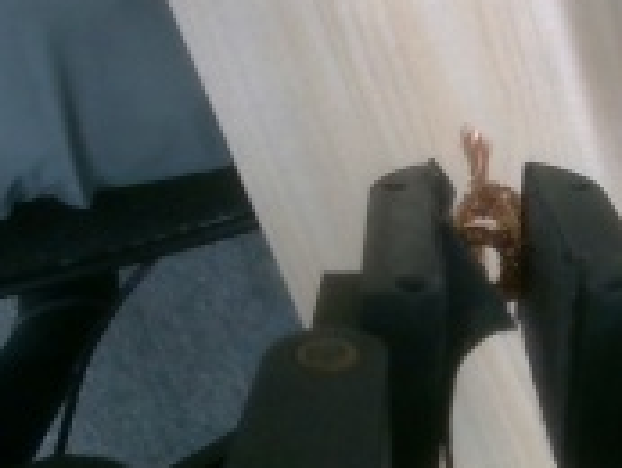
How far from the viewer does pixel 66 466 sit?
0.212 ft

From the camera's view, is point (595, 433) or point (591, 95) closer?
point (595, 433)

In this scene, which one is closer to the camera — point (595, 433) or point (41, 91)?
point (595, 433)

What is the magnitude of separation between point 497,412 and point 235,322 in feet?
2.446

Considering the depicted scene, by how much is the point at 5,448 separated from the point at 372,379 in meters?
0.363

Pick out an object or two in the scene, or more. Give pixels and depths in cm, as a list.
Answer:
- small frayed brown tuft (483,217): 10.6 cm

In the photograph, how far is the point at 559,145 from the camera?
0.640ft

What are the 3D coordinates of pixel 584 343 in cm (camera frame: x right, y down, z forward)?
(2.7, 1.1, 7.5)

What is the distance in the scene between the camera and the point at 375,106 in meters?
0.199

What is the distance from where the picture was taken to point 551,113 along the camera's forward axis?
19.3 cm

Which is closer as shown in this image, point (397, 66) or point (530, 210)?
point (530, 210)

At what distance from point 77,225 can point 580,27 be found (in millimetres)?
285

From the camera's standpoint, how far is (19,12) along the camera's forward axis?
9.69 inches

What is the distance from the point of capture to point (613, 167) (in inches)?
7.67

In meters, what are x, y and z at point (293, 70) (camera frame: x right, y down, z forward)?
(-0.004, -0.042, 0.199)

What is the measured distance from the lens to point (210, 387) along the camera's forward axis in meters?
0.995

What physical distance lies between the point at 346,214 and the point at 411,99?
0.036 m

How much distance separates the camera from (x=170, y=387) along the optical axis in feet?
3.288
